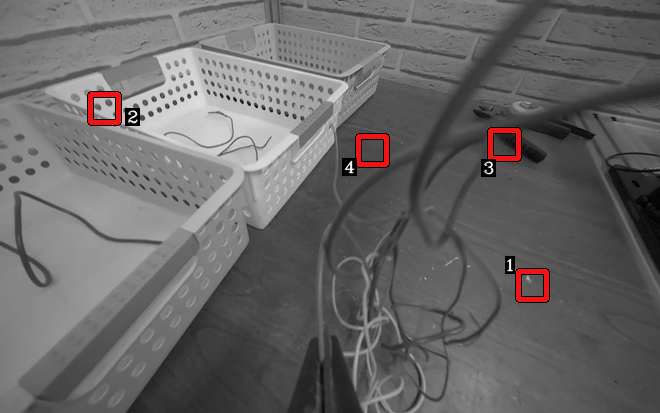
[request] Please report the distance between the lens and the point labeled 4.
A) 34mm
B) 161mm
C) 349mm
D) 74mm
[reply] C) 349mm
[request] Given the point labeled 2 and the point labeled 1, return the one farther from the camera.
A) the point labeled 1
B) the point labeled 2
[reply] B) the point labeled 2
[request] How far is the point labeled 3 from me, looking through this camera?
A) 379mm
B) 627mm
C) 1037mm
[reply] A) 379mm
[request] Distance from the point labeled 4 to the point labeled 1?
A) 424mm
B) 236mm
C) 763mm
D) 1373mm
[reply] B) 236mm
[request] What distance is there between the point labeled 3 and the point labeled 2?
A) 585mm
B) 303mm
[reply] A) 585mm
